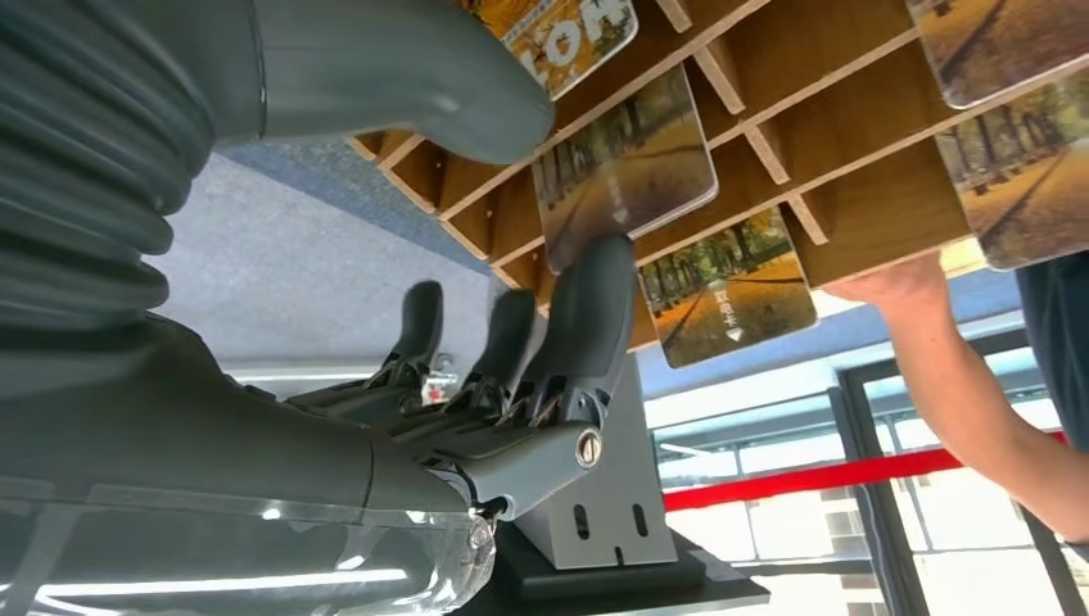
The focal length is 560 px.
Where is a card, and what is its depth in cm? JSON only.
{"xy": [723, 288], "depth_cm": 17.3}
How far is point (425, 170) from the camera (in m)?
0.175
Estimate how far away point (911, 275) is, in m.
0.368
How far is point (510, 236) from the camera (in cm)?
18.3
